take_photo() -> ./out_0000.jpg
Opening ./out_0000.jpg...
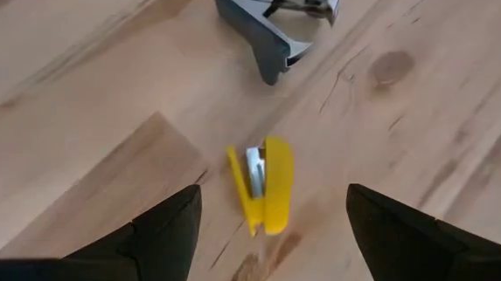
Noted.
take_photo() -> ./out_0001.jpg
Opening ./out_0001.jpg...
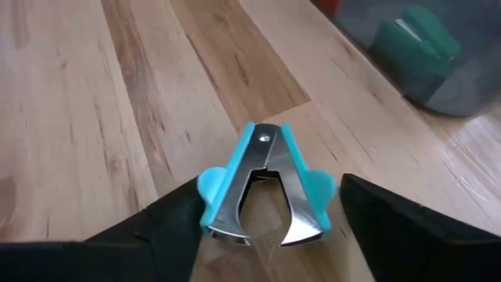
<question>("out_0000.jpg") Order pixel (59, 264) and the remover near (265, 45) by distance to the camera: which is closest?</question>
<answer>Pixel (59, 264), it seems.</answer>
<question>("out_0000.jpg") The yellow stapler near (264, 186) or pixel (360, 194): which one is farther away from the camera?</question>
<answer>It would be the yellow stapler near (264, 186).</answer>
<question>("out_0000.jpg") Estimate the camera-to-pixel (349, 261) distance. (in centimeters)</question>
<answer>Roughly 12.9 centimetres from the viewpoint.</answer>
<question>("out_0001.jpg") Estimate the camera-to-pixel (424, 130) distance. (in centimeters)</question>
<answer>Somewhere near 12.1 centimetres.</answer>
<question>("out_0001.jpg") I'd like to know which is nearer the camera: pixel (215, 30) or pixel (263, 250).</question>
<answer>Pixel (263, 250) is nearer the lens.</answer>
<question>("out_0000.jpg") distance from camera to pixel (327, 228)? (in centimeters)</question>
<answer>About 13.1 centimetres from the camera.</answer>
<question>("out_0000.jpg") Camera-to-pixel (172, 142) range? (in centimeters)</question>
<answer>13.2 centimetres from the camera.</answer>
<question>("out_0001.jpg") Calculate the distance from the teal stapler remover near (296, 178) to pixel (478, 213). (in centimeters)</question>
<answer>Estimated: 8.2 centimetres.</answer>
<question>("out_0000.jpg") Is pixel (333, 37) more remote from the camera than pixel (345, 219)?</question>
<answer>Yes</answer>
